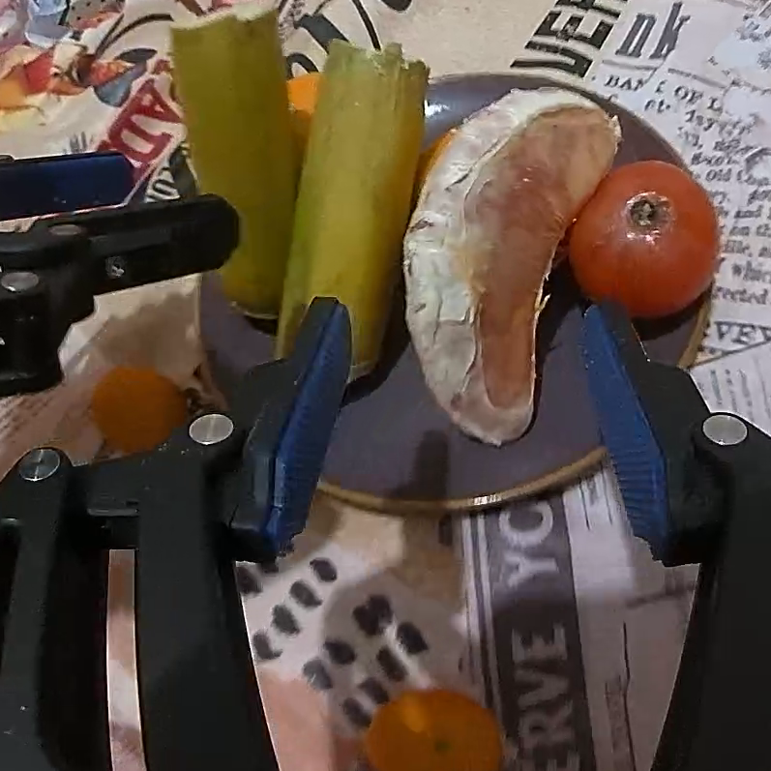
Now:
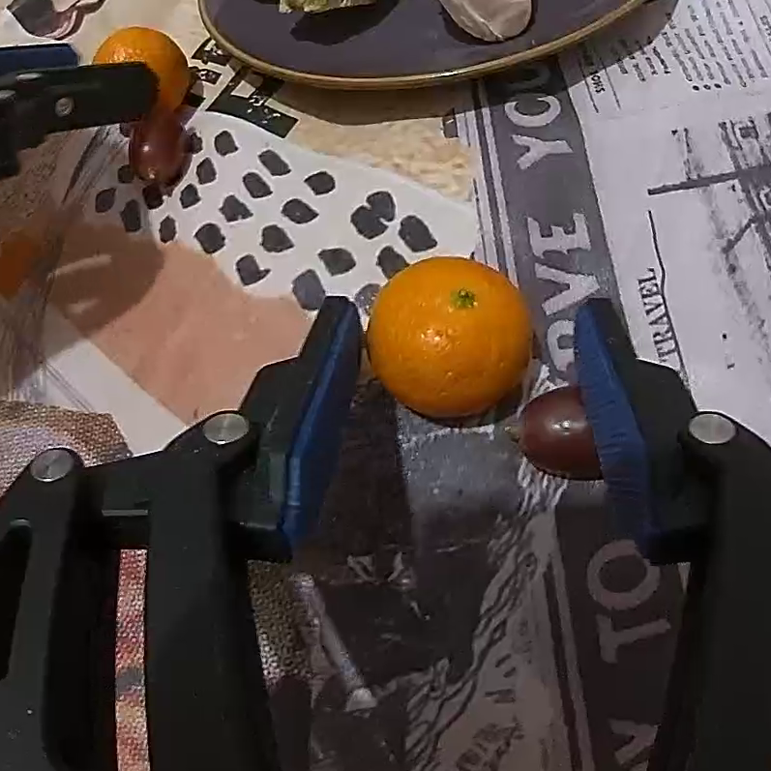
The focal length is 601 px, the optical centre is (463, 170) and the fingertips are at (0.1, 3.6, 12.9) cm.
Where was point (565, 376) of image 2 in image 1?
[530, 757]
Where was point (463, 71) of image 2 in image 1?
[458, 502]
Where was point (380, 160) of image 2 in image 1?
[378, 560]
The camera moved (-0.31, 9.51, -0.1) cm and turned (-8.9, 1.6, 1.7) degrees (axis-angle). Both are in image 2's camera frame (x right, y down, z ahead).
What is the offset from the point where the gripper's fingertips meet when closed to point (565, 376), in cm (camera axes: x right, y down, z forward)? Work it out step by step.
Same point in image 1: (530, 757)
Lens distortion: too large to triangulate
Depth by eye ≈ 12.8 cm
Right of the camera ≈ 2.3 cm
Down from the camera ≈ 4.6 cm
From the fingertips = (right, down, depth) − fingertips = (2.3, 4.6, 12.8) − (0.1, 3.6, 12.9) = (2.2, 1.0, -0.1) cm
Between the fingers? maybe
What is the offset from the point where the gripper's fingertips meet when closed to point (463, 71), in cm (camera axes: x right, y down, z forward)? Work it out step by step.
Same point in image 1: (458, 502)
Lens distortion: too large to triangulate
Depth by eye ≈ 16.1 cm
Right of the camera = (x − centre x) × depth / focal length = (463 − 463) × 16.1 / 601 = 0.0 cm
Down from the camera = (y − centre y) × depth / focal length = (71 − 170) × 16.1 / 601 = -2.7 cm
From the fingertips = (right, down, depth) − fingertips = (0.0, -2.7, 16.1) − (0.1, 3.6, 12.9) = (-0.1, -6.3, 3.2) cm
Between the fingers? no
